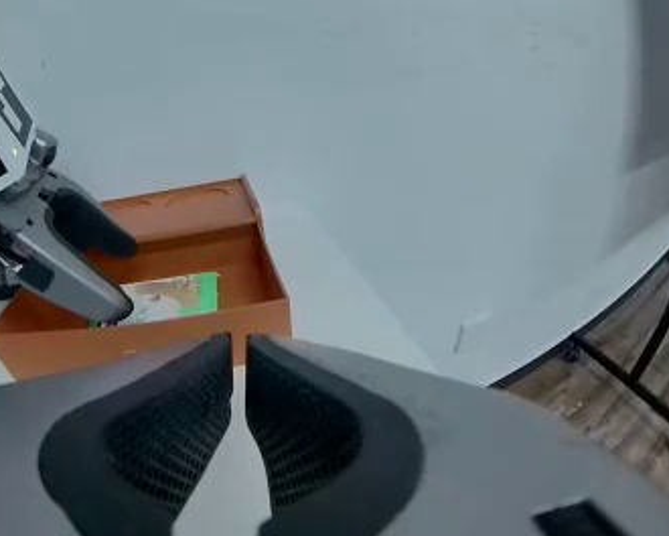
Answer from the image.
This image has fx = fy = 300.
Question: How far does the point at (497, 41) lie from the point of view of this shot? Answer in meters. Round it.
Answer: Approx. 0.48 meters.

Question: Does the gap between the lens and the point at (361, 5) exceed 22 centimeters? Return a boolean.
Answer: True

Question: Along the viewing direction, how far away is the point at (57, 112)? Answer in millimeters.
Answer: Approx. 260 millimeters.

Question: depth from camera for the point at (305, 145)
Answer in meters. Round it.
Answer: Approx. 0.42 meters.

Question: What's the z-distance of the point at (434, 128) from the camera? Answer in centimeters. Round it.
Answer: Approx. 50 centimeters.

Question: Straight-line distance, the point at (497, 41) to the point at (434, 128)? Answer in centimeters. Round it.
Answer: Approx. 23 centimeters.

